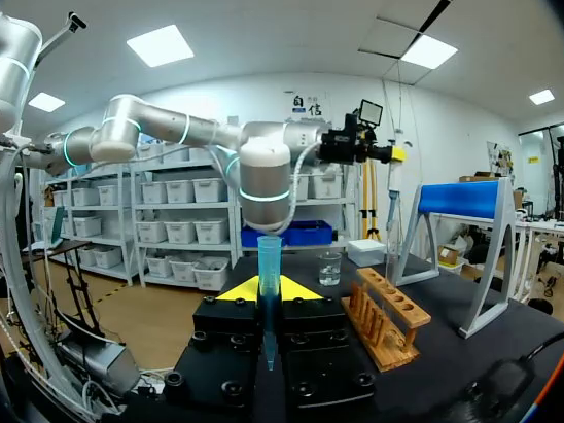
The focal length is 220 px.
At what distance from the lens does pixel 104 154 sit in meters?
0.408

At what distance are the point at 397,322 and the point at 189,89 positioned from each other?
10.410 ft

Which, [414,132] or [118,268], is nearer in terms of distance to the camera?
[118,268]

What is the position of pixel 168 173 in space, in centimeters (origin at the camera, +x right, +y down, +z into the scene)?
(-141.0, -46.2, 240.7)

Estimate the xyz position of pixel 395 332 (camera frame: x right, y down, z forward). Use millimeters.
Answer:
(200, 214, 298)

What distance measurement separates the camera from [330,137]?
1.434 ft

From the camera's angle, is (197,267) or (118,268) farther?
(118,268)

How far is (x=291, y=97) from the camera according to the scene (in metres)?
2.463

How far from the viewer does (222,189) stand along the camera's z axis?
2122mm

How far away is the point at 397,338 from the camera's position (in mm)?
282

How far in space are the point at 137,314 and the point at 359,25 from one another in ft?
11.204

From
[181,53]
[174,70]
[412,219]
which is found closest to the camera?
[412,219]

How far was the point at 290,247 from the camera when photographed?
6.531 feet

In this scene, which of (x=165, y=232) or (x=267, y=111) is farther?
(x=267, y=111)

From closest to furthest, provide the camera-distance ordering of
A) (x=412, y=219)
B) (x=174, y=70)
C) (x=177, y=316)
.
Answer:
(x=412, y=219), (x=177, y=316), (x=174, y=70)

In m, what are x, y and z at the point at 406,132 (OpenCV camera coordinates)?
(1.754, -1.075, 2.538)

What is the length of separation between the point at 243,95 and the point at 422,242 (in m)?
3.074

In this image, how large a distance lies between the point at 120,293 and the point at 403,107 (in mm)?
4316

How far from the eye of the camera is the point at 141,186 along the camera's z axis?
226.1 centimetres

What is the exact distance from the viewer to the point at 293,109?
2.473m

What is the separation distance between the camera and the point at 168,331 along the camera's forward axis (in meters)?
1.306

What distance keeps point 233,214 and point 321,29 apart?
2068mm

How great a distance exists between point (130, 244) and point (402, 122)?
156.85 inches
